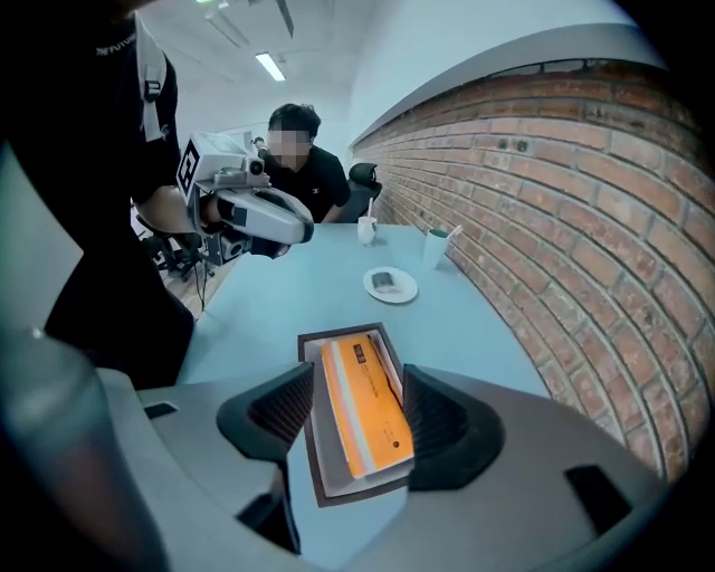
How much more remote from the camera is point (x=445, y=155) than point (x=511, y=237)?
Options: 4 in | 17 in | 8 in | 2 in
8 in
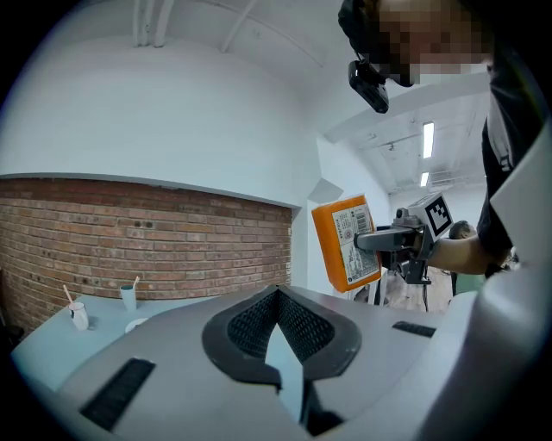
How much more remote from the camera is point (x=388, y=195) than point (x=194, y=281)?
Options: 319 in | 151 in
151 in
